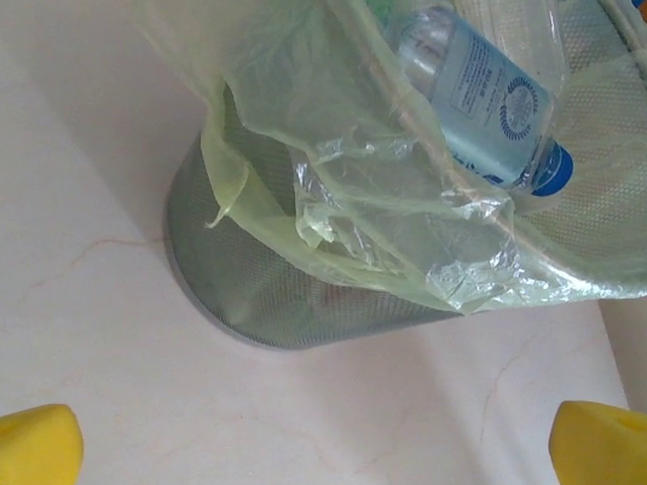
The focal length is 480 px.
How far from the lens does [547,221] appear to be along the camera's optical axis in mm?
329

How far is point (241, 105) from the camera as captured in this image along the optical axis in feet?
0.554

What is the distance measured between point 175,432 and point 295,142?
0.270 m

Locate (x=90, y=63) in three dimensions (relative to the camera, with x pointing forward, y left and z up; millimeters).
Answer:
(408, 204, 156)

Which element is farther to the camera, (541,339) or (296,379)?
(541,339)

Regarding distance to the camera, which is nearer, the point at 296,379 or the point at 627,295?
the point at 627,295

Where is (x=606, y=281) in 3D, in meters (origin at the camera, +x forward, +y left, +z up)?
(0.180, -0.106, -0.015)

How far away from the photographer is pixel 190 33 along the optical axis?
0.200 m

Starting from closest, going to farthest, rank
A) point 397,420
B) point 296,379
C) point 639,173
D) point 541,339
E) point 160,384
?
point 639,173 < point 160,384 < point 296,379 < point 397,420 < point 541,339

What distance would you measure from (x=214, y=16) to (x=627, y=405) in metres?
0.741

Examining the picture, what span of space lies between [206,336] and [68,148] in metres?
0.186

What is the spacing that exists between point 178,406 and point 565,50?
0.378 meters

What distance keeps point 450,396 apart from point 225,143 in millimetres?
378

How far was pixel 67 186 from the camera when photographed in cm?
36.0

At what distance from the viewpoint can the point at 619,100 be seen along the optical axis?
31.6 cm

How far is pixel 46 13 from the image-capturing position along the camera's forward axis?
1.320 feet

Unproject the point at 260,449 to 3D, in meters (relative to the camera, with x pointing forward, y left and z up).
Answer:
(0.370, 0.050, -0.163)

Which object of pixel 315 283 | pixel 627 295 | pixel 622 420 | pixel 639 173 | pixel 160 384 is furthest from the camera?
pixel 160 384

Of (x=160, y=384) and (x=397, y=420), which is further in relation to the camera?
(x=397, y=420)

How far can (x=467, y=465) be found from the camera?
1.564 ft

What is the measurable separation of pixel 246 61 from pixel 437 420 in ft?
1.367

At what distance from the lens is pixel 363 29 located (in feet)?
0.482

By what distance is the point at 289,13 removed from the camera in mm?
155
